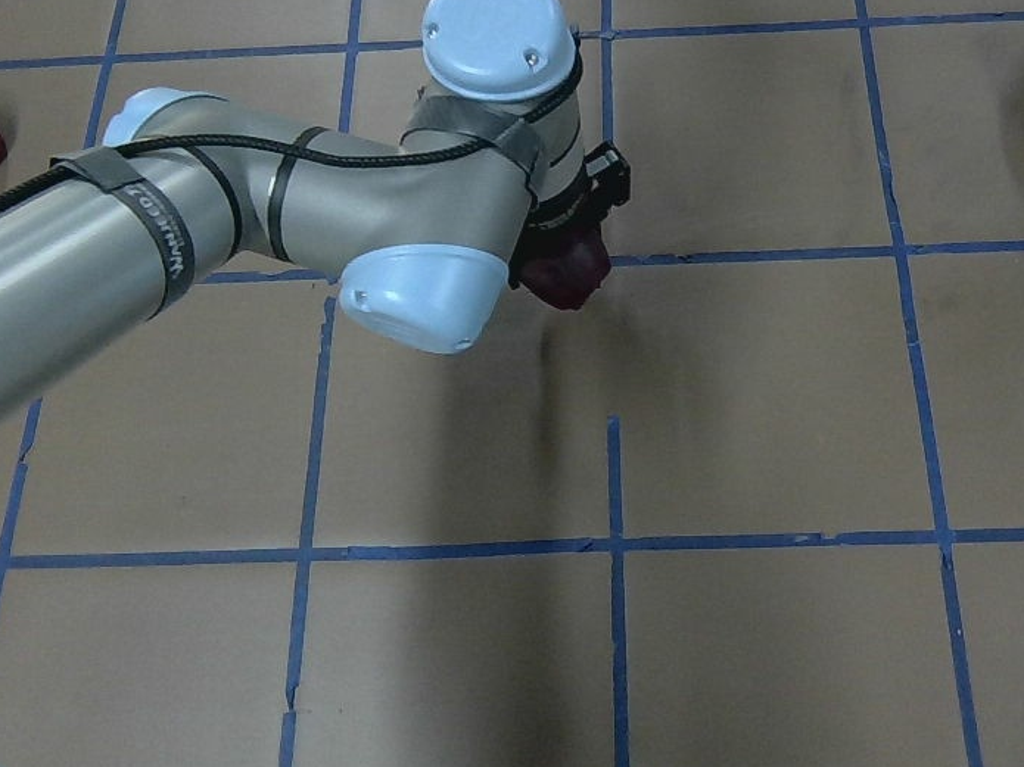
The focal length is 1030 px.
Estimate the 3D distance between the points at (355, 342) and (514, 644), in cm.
28.0
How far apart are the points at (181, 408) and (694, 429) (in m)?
0.423
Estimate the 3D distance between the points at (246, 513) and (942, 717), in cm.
53.8
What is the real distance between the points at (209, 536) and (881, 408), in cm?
53.8
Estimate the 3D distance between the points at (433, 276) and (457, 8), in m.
0.138
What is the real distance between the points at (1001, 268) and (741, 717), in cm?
42.0
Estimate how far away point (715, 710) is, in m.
0.731
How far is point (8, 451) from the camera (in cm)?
84.1
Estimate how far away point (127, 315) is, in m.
0.448
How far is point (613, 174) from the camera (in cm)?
74.0
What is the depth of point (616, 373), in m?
0.842
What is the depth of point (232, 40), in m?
1.003
